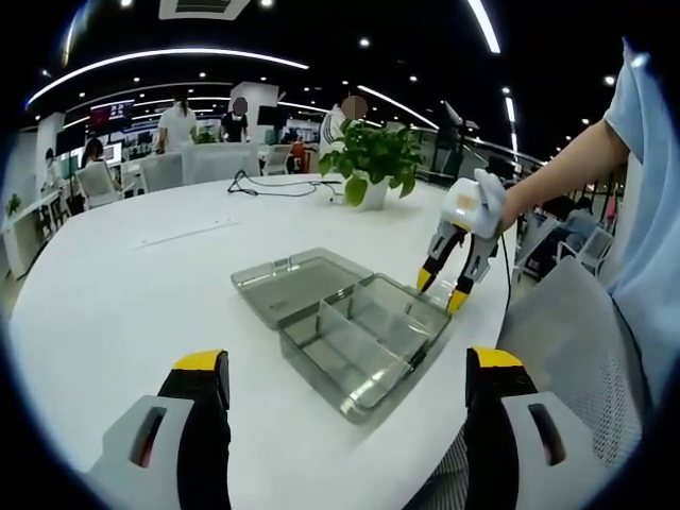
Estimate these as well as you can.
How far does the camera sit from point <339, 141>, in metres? 0.689 metres.
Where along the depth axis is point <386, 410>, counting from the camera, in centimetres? 16.7 centimetres.
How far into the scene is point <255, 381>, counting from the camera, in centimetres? 17.4 centimetres.
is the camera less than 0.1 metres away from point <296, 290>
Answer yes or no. No.
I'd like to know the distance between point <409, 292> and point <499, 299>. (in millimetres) 242 millimetres.
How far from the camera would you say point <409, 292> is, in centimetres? 27.0 centimetres.
